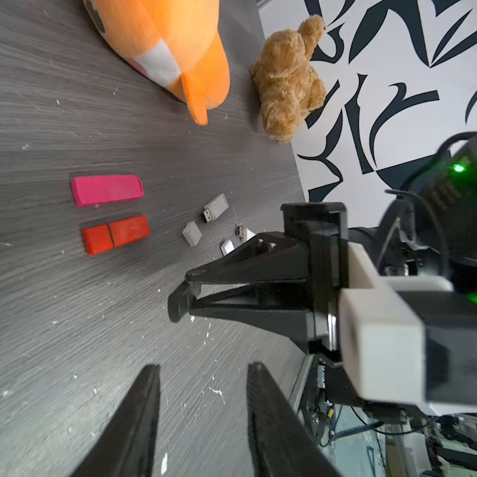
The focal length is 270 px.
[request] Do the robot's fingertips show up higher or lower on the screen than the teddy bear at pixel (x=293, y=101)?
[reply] The robot's fingertips are lower in the image.
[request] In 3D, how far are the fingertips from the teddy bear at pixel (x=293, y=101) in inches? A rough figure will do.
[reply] About 17 inches straight-line.
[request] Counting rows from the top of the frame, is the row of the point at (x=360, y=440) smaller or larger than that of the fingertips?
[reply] The row number is larger for the point at (x=360, y=440).
